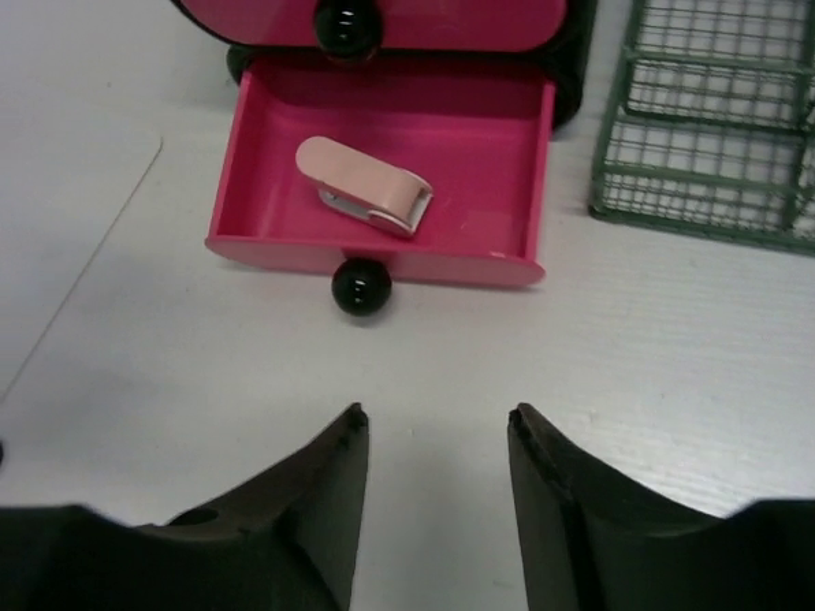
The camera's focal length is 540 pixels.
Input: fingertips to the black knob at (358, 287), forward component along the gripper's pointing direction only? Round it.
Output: About 11 cm
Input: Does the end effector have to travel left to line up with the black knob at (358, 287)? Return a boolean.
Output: True
